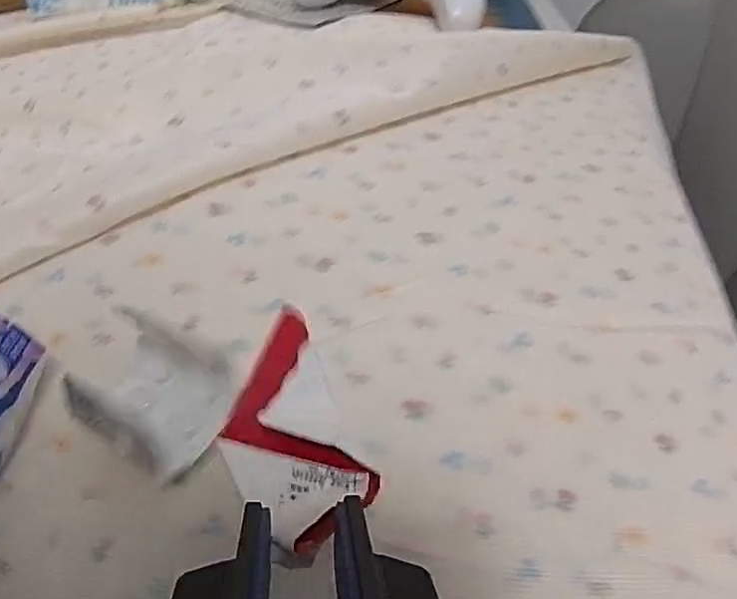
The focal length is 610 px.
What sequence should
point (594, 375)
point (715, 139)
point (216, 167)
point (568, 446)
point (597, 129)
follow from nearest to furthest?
point (568, 446) → point (594, 375) → point (216, 167) → point (597, 129) → point (715, 139)

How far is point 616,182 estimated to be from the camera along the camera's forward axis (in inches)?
12.27

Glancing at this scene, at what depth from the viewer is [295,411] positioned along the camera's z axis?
15.2 cm

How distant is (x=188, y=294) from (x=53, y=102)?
190 mm

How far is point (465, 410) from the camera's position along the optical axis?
0.195 m

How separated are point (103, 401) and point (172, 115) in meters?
0.183

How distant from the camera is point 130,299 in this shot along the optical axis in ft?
0.699

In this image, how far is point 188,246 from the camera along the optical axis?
0.237m

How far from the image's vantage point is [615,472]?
18.3 centimetres

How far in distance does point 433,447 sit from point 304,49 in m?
0.283

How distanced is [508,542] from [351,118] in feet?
0.707

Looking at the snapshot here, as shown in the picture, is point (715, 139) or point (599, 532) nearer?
point (599, 532)

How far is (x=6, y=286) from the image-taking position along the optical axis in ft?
0.693

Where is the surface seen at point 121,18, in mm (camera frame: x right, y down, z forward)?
(-174, -211, 390)

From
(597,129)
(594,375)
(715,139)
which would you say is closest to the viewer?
(594,375)

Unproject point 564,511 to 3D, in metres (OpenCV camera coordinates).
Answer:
(0.060, 0.062, 0.171)

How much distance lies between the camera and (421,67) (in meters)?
0.331

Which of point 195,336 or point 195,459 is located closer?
point 195,459

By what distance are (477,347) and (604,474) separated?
6.3cm

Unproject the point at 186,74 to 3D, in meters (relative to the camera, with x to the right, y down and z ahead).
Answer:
(-0.104, -0.136, 0.337)

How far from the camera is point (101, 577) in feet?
0.459

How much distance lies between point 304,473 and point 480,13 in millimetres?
390

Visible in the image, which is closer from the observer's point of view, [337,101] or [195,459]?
[195,459]
